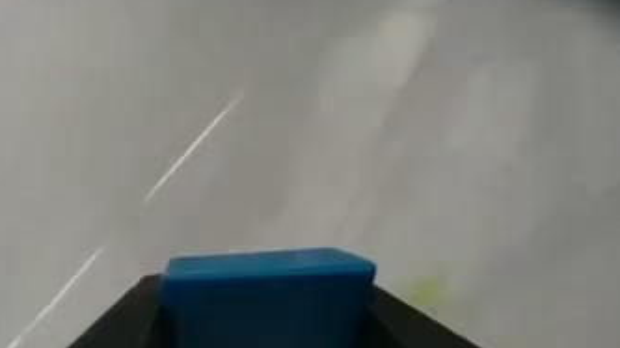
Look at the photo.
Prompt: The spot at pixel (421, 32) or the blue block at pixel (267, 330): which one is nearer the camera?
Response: blue block at pixel (267, 330)

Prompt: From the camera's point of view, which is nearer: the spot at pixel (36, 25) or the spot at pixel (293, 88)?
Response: spot at pixel (36, 25)

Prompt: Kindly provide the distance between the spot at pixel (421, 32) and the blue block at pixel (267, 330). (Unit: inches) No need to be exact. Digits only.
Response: 13

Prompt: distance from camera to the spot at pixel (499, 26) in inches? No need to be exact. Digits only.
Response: 18

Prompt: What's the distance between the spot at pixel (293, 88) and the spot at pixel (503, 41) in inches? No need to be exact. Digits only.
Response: 7

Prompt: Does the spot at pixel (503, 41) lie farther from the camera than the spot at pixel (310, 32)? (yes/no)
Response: yes

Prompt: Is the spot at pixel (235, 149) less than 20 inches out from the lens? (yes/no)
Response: yes

